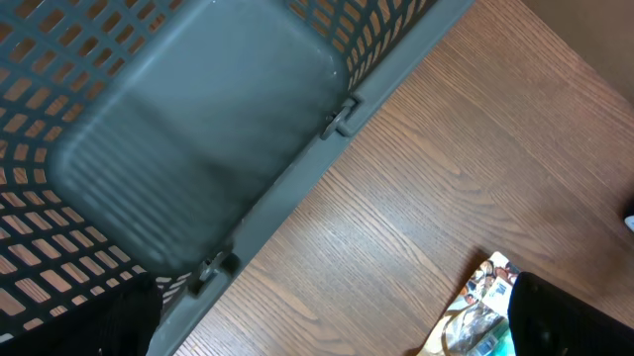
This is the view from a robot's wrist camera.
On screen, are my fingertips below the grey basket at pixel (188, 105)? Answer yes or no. yes
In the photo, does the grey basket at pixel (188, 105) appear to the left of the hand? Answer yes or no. yes
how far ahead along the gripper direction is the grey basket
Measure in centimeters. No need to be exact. approximately 33 centimetres
